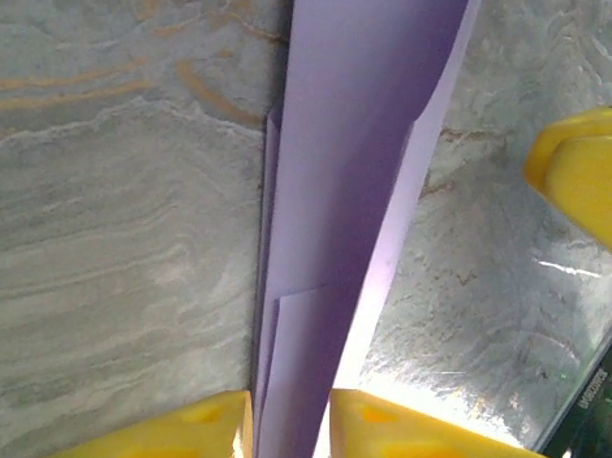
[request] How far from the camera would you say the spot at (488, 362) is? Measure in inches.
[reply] 9 in.
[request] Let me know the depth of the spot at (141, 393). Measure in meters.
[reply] 0.09 m.
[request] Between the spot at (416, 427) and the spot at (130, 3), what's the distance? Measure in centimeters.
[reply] 8 cm.
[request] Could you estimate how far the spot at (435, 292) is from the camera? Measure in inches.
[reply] 7 in.
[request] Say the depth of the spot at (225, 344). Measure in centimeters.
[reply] 11 cm.
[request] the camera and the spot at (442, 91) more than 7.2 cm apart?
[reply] Yes.
